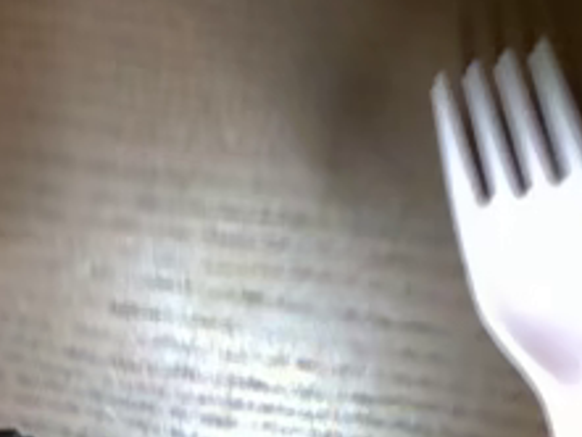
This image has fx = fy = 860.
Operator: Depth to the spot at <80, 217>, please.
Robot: Close to 0.161 meters.
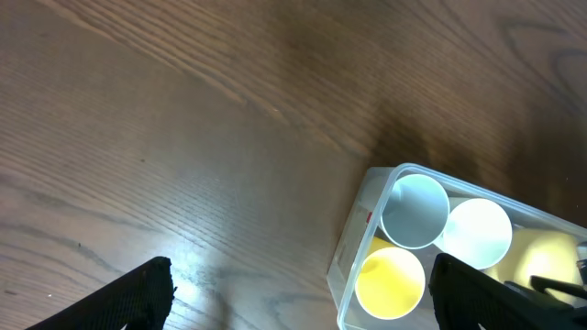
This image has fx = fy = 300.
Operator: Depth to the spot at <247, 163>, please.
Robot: Close to 0.365 meters.
